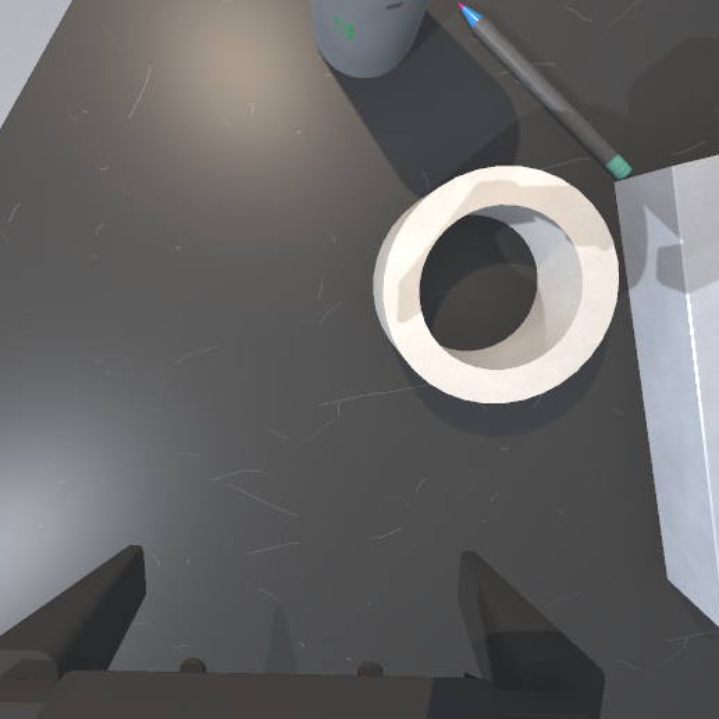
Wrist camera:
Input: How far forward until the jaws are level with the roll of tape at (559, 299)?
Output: 4.6 inches.
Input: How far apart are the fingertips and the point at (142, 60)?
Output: 10.0 inches.
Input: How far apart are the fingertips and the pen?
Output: 9.9 inches.
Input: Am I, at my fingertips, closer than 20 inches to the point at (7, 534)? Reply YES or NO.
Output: YES.
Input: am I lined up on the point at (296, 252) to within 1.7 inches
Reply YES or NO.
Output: NO.
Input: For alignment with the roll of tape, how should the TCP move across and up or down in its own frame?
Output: Right by 4.8 inches / up by 2.8 inches.
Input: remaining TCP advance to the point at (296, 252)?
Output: 5.6 inches.
